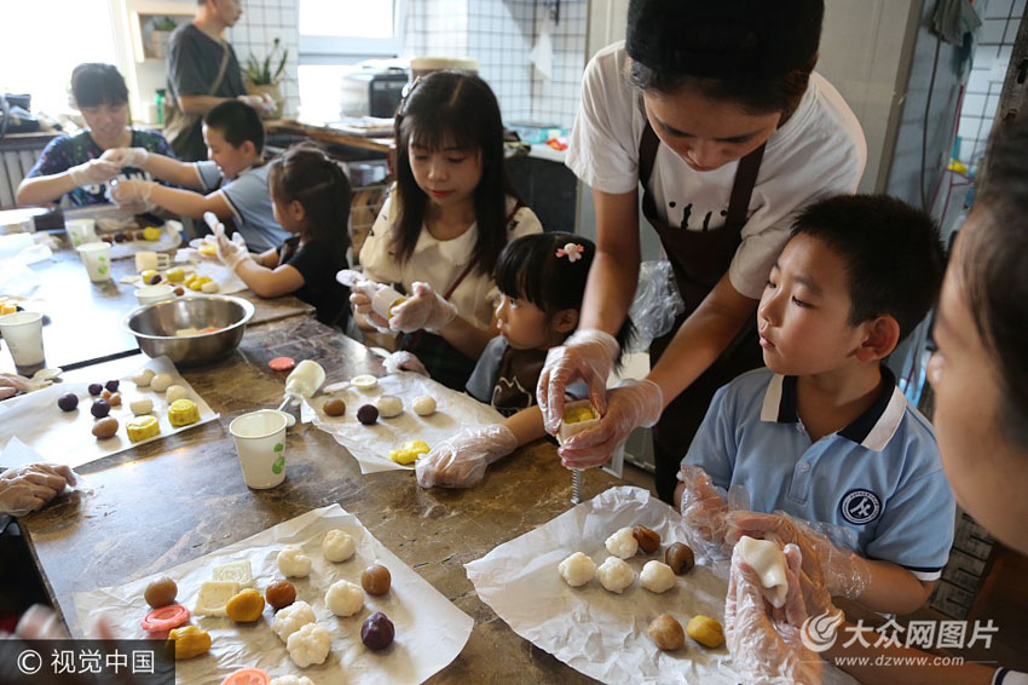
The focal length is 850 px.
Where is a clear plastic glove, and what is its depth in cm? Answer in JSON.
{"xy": [812, 547], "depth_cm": 95.1}
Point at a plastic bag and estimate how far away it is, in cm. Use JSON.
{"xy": [654, 304], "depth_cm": 147.9}
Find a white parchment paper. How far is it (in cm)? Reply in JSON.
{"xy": [399, 425], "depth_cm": 131.9}
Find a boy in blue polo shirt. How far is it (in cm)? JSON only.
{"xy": [835, 409], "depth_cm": 110.0}
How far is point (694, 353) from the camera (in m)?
1.225
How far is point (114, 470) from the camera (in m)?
1.170
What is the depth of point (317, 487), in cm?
114.7
